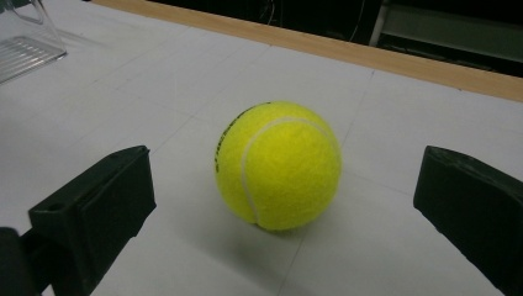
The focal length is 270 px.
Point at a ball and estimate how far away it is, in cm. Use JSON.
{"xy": [278, 165], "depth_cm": 11.1}
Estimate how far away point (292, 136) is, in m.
0.115
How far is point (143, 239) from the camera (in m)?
0.148
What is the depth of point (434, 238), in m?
0.150
